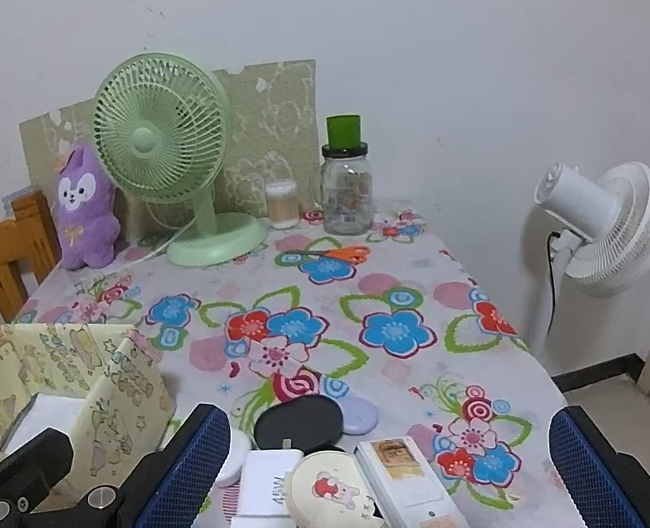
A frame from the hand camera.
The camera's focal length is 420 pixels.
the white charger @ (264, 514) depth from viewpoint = 0.24 m.
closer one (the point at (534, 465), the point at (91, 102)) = The point at (534, 465).
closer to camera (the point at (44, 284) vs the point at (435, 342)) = The point at (435, 342).
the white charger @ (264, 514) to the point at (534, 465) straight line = 0.21 m.
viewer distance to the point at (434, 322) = 0.45 m.
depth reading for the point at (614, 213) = 0.63 m.
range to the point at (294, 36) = 0.65 m.
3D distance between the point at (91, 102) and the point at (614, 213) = 0.99 m.
